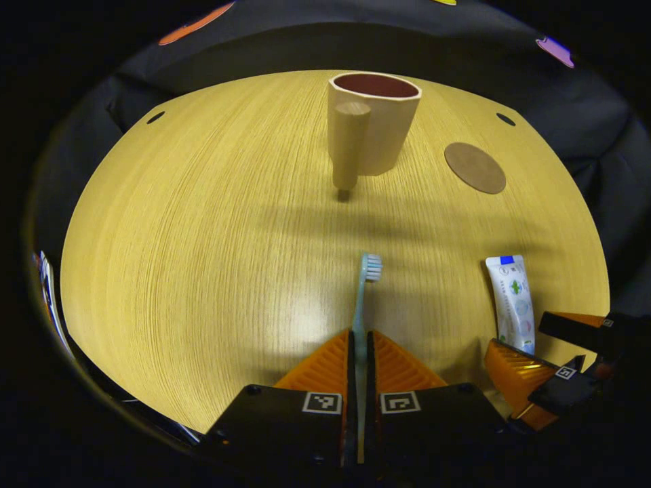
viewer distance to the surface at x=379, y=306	14.7 cm
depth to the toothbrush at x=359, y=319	14.0 cm
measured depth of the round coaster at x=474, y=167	20.1 cm
